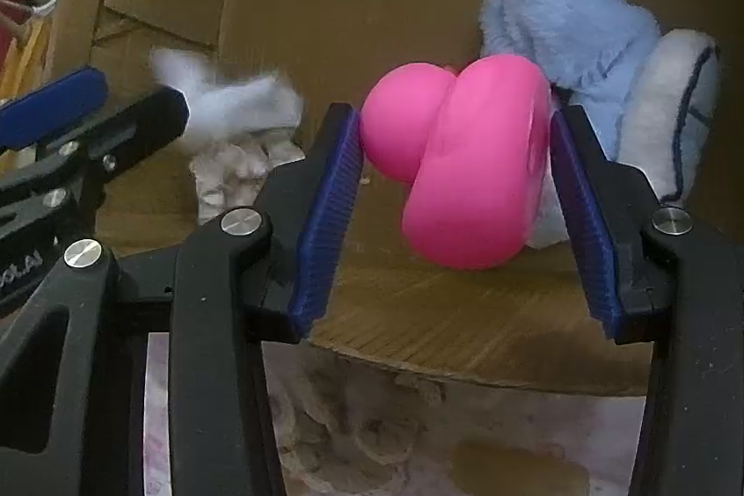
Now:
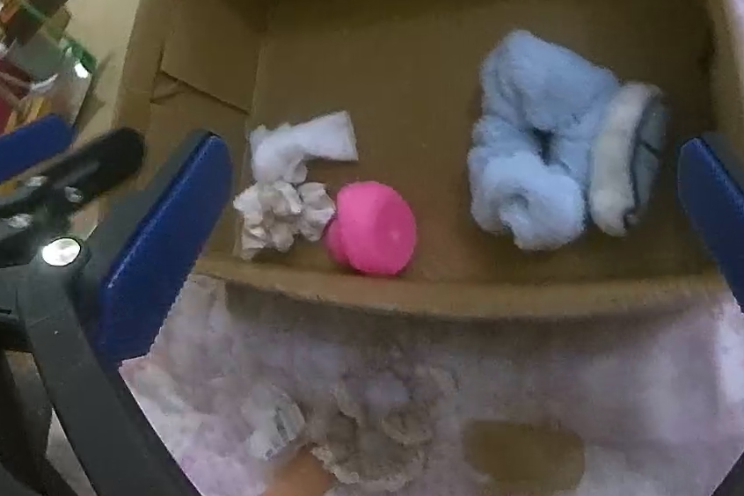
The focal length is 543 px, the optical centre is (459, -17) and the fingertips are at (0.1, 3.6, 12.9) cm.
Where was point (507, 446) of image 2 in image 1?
[499, 472]
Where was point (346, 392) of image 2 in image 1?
[314, 393]
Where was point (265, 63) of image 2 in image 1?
out of view
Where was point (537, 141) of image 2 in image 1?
[553, 99]
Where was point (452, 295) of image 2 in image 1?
[437, 301]
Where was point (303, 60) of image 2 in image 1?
out of view
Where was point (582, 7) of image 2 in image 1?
out of view
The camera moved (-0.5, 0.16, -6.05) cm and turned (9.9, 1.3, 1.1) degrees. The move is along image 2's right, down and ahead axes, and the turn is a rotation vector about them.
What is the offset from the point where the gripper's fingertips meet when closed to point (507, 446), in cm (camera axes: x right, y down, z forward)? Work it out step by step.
Same point in image 1: (499, 472)
Lens distortion: too large to triangulate
Estimated depth ≈ 16.0 cm
Right of the camera ≈ 1.9 cm
Down from the camera ≈ 18.8 cm
Offset = (right, down, depth) - fingertips = (1.9, 18.8, 16.0) - (0.1, 3.6, 12.9) = (1.8, 15.2, 3.1) cm
Between the fingers? no
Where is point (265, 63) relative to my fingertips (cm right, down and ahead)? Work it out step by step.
Same point in image 1: out of view, so can't triangulate
Estimated depth ≈ 34.0 cm
Right of the camera ≈ -12.8 cm
Down from the camera ≈ 5.3 cm
Offset = (right, down, depth) - fingertips = (-12.8, 5.3, 34.0) - (0.1, 3.6, 12.9) = (-12.9, 1.7, 21.1) cm
Between the fingers? no
